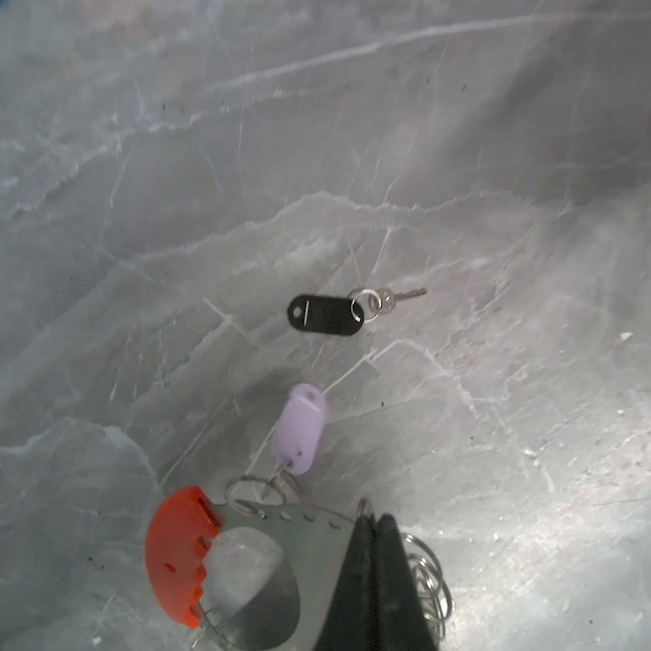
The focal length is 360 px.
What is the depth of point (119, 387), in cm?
23.8
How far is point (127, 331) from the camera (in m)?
0.242
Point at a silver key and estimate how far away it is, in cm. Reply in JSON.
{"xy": [390, 297], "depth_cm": 22.3}
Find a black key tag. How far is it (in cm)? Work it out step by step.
Location: (332, 315)
Endpoints: (287, 311), (363, 318)
Apparent size = sqrt((363 - 287)^2 + (318 - 311)^2) = 76 px
True size: about 4.9 cm
Distance from the camera = focal length * true size / apparent size = 360 * 4.9 / 76 = 23.2 cm
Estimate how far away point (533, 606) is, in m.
0.198
